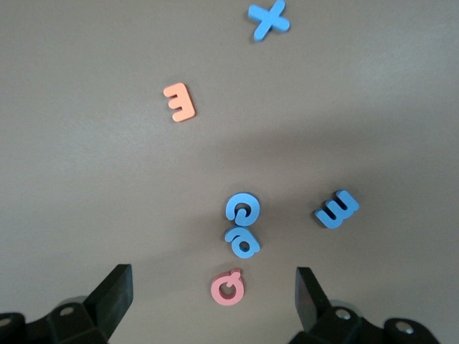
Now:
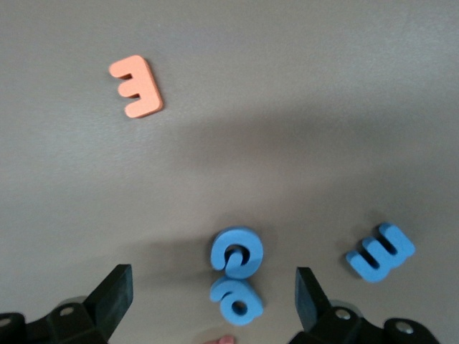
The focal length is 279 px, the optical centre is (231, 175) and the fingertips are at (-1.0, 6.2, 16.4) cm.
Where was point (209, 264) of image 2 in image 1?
[224, 216]
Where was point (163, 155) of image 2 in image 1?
[195, 145]
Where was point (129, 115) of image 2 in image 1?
[174, 119]
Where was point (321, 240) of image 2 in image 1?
[298, 201]
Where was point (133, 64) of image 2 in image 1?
[178, 88]
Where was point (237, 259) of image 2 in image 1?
[242, 213]
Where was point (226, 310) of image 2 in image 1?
[236, 248]
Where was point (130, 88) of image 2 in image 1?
[175, 103]
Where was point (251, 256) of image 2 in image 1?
[251, 211]
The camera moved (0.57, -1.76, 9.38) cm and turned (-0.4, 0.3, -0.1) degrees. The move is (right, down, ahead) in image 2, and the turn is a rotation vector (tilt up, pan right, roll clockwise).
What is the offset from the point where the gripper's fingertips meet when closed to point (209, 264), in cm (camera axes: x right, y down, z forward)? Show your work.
Same point in image 1: (224, 216)
Lens distortion: small
With the camera's turn undone = (224, 216) rotated by (0.4, -0.3, 0.1) degrees = (222, 214)
Shift in y = 214 - 264 = -50 px
Pixels from centre = 214 - 175 = 39 px
Depth = (focal length * move down - pixels from centre * move ahead) / shift = (279 * (-1.76) - 39 * 9.38) / (-50) = (-491.04 - 365.82) / (-50) = -856.86 / (-50) = 17.1 cm
Right of the camera = (x - centre x) * depth / focal length = (209 - 231) * 17.1 / 279 = -1.3 cm
Down from the camera = (y - centre y) * depth / focal length = (264 - 175) * 17.1 / 279 = 5.5 cm
From the fingertips = (right, down, depth) - fingertips = (-1.3, 5.5, 17.1) - (-1.0, 6.2, 16.4) = (-0.3, -0.7, 0.7) cm
Would the fingertips close on that exact spot? maybe
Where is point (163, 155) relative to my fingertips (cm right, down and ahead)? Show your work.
Same point in image 1: (195, 145)
Lens distortion: small
With the camera's turn undone = (195, 145) rotated by (0.4, -0.3, 0.1) degrees = (194, 143)
Shift in x = 194 - 163 = 31 px
Pixels from centre = 194 - 231 = -37 px
Depth = (focal length * move right - pixels from centre * move ahead) / shift = (279 * 0.57 - (-37) * 9.38) / 31 = (159.03 - (-347.06)) / 31 = 506.09 / 31 = 16.3 cm
Right of the camera = (x - centre x) * depth / focal length = (163 - 231) * 16.3 / 279 = -4.0 cm
Down from the camera = (y - centre y) * depth / focal length = (155 - 175) * 16.3 / 279 = -1.2 cm
From the fingertips = (right, down, depth) - fingertips = (-4.0, -1.2, 16.3) - (-1.0, 6.2, 16.4) = (-3.0, -7.4, -0.1) cm
Would the fingertips close on that exact spot? no
